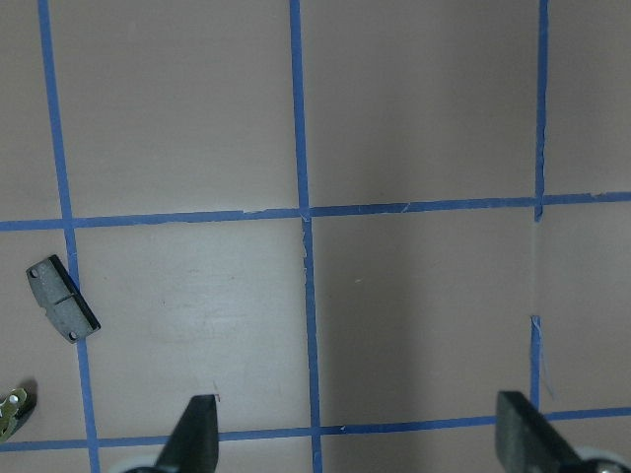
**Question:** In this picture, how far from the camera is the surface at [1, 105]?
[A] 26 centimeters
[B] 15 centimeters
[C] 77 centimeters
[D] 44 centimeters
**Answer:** D

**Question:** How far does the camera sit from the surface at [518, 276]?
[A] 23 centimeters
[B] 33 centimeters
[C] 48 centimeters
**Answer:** C

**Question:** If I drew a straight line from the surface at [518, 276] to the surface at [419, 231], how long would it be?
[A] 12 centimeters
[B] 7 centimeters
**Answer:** A

